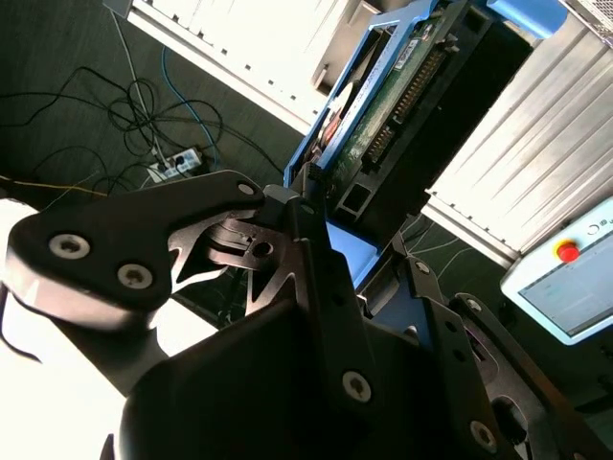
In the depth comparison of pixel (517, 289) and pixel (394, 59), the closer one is pixel (394, 59).
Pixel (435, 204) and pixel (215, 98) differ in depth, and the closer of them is pixel (435, 204).
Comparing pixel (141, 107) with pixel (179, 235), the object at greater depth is pixel (141, 107).
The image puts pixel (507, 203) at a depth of 63 cm.
